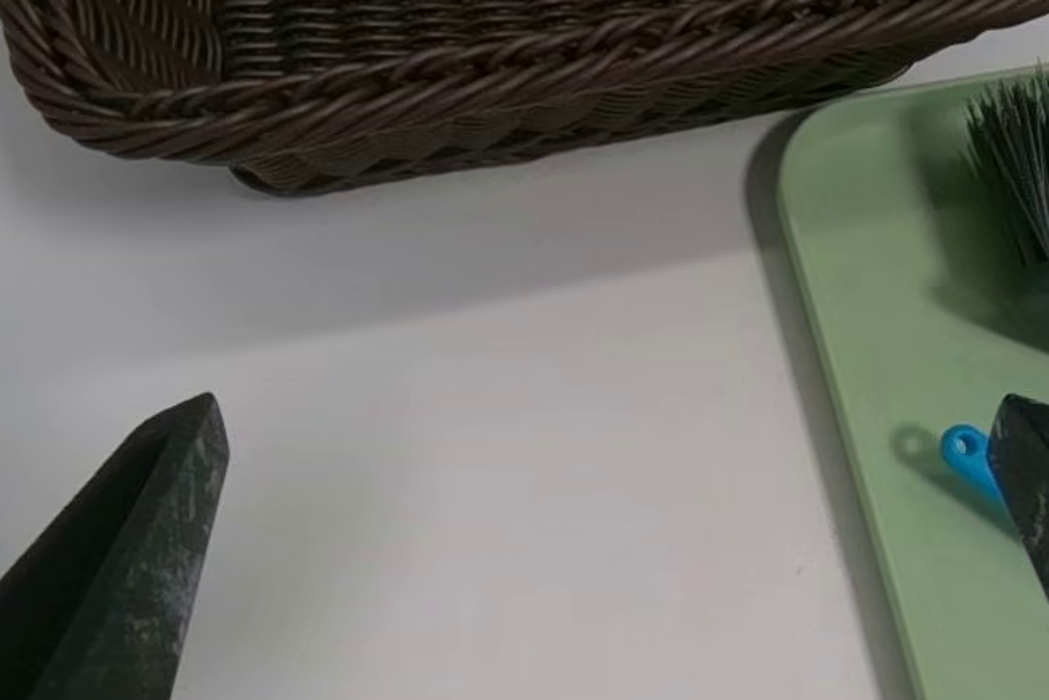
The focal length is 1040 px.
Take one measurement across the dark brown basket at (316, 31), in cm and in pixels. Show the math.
Physical span: about 25.8 cm
Edge pixels: (7, 34), (977, 34)
Span in the image = 977 - 7 = 970 px
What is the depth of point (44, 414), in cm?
32.7
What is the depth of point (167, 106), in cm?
24.1
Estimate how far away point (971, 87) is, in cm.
34.9
